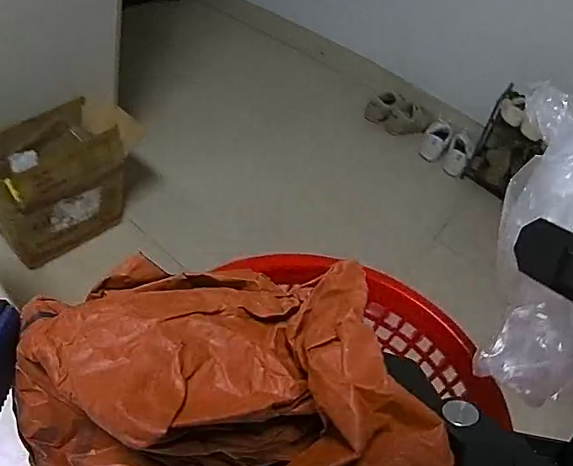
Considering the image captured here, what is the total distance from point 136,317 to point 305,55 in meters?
2.071

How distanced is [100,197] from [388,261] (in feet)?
2.349

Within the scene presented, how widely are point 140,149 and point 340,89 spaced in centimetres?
84.1

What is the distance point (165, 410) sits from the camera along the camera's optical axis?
79 millimetres

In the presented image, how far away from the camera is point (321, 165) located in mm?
1512

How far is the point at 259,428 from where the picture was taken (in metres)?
0.089

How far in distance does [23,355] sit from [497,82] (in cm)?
184.5

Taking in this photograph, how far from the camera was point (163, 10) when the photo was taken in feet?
6.818

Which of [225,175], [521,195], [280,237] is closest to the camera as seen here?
[521,195]

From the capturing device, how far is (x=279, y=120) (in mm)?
1633

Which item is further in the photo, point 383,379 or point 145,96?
point 145,96

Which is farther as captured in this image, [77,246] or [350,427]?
[77,246]

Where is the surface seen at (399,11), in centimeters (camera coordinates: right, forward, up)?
(44.5, 174.9, 78.1)

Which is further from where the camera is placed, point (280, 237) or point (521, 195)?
point (280, 237)

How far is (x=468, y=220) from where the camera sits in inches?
59.18

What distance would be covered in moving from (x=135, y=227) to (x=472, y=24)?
1.299 meters

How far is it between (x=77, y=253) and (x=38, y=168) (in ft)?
0.829

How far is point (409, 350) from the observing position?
313 mm

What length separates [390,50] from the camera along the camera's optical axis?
185.7 cm

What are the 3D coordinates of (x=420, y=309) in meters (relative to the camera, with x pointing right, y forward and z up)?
(0.081, 0.302, -0.046)

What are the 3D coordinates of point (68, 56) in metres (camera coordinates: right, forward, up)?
(-0.435, 0.947, 0.361)

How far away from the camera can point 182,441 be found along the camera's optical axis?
8.6cm

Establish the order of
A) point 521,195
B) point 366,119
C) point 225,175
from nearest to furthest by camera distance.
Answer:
point 521,195
point 225,175
point 366,119
